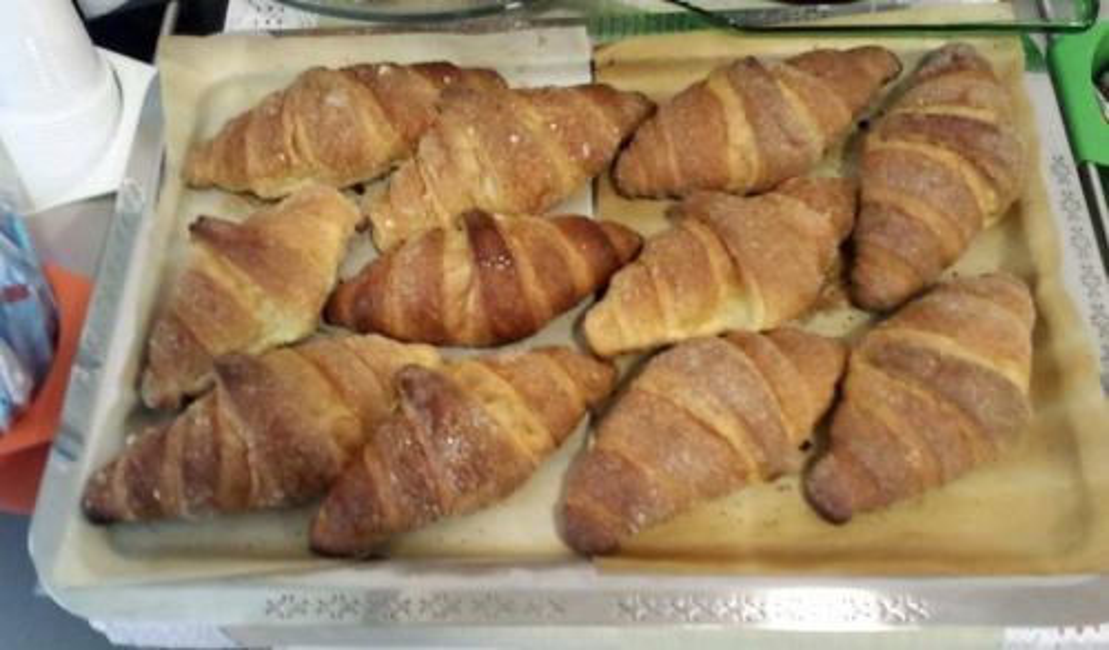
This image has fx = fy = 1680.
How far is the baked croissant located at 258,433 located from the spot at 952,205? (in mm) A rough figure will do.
295 mm.
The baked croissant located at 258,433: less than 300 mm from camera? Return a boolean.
False
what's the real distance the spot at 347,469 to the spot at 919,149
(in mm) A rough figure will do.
271 mm.
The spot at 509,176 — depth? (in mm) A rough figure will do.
710 mm.
